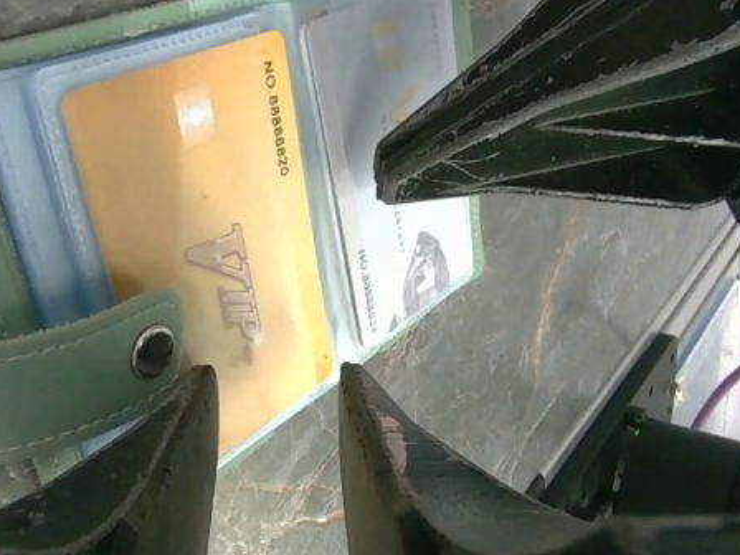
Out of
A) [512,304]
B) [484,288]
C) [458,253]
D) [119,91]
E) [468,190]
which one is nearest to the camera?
[119,91]

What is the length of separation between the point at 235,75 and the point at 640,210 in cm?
30.8

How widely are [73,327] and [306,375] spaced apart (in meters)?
0.079

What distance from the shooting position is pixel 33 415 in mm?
108

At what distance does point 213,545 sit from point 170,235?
8.3 cm

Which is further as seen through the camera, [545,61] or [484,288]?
[484,288]

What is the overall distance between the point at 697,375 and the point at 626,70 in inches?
18.87

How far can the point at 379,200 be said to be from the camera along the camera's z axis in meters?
0.188

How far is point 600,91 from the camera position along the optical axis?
0.143 m

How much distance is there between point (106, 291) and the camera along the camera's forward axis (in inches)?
4.94

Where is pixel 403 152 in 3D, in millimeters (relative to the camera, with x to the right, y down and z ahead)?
(7, -28, 162)

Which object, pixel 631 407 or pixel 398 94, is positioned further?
pixel 631 407

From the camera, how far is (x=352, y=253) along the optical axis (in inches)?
7.20

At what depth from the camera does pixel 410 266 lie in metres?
0.204

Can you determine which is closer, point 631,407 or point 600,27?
point 600,27

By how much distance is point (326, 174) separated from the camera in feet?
0.560

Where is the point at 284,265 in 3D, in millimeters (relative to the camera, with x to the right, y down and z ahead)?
(-20, -3, 164)

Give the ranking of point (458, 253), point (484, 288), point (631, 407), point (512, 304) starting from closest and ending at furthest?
point (458, 253) < point (484, 288) < point (512, 304) < point (631, 407)

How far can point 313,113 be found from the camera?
16.4 centimetres

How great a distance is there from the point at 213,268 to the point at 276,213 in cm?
2.1

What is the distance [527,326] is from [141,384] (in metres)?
0.212

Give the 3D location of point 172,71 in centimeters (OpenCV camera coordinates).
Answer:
(-3.7, -3.8, 12.9)

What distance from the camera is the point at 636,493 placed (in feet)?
1.251
